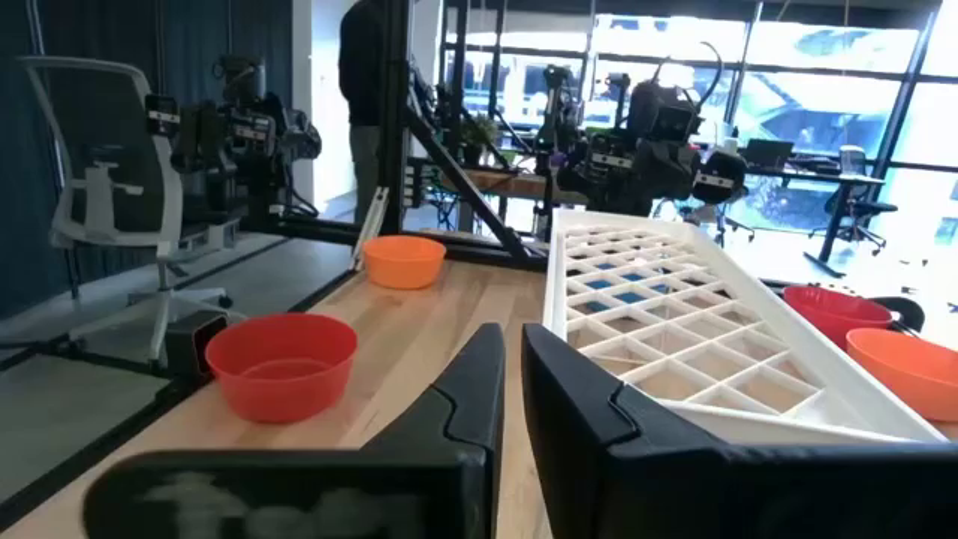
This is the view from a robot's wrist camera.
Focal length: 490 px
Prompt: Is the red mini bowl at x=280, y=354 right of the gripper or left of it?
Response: Left

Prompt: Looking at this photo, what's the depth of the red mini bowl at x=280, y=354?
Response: 45.4 cm

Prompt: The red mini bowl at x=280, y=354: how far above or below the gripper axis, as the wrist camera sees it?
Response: 18.0 cm down

